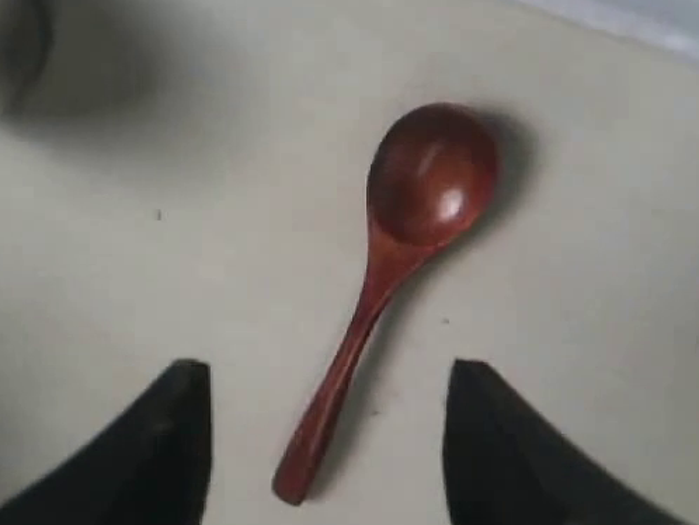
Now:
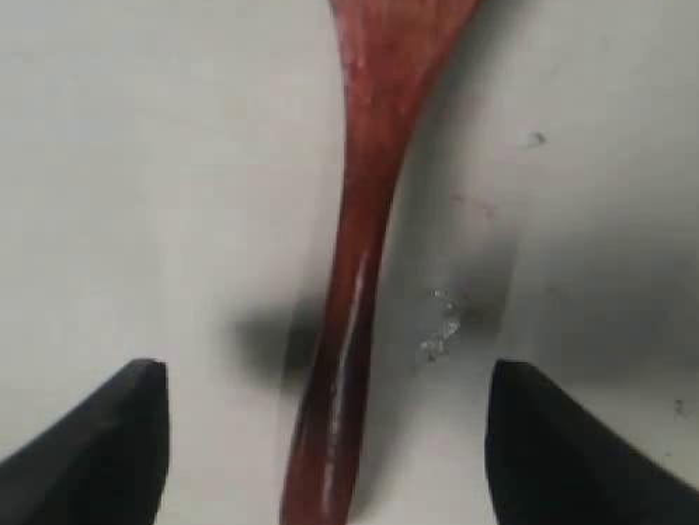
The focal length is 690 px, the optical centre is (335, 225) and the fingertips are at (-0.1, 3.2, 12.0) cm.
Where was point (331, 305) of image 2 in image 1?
[333, 366]
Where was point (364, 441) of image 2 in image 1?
[330, 449]
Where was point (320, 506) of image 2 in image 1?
[299, 472]
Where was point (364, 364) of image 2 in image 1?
[340, 403]
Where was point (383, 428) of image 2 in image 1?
[341, 445]
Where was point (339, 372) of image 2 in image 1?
[328, 400]
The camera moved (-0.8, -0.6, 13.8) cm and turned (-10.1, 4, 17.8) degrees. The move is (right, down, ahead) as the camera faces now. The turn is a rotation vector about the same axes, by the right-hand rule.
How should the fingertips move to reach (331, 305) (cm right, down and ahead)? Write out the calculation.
In image 1: (333, 366)
Lens distortion: small
Corrected for the turn = (333, 366) rotated by (10.1, -4, -17.8) degrees = (310, 246)
Shift in y = 246 - 305 = -59 px
Pixels from centre = 246 - 225 = 21 px
Depth = (focal length * move down - pixels from centre * move ahead) / shift = (690 * (-0.6) - 21 * 13.8) / (-59) = (-414 - 289.8) / (-59) = -703.8 / (-59) = 11.9 cm
Right of the camera = (x - centre x) * depth / focal length = (331 - 335) * 11.9 / 690 = -0.1 cm
Down from the camera = (y - centre y) * depth / focal length = (305 - 225) * 11.9 / 690 = 1.4 cm
From the fingertips = (right, down, depth) - fingertips = (-0.1, 1.4, 11.9) - (-0.1, 3.2, 12.0) = (0.0, -1.8, -0.1) cm
Would the fingertips close on that exact spot? maybe
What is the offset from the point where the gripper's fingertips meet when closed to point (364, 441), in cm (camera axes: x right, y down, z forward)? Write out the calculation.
In image 1: (330, 449)
Lens distortion: small
Corrected for the turn = (330, 449) rotated by (10.1, -4, -17.8) degrees = (331, 321)
Shift in y = 321 - 441 = -120 px
Pixels from centre = 321 - 225 = 96 px
Depth = (focal length * move down - pixels from centre * move ahead) / shift = (690 * (-0.6) - 96 * 13.8) / (-120) = (-414 - 1324.8) / (-120) = -1738.8 / (-120) = 14.5 cm
Right of the camera = (x - centre x) * depth / focal length = (364 - 335) * 14.5 / 690 = 0.6 cm
Down from the camera = (y - centre y) * depth / focal length = (441 - 225) * 14.5 / 690 = 4.5 cm
From the fingertips = (right, down, depth) - fingertips = (0.6, 4.5, 14.5) - (-0.1, 3.2, 12.0) = (0.7, 1.3, 2.5) cm
Would the fingertips close on that exact spot? no
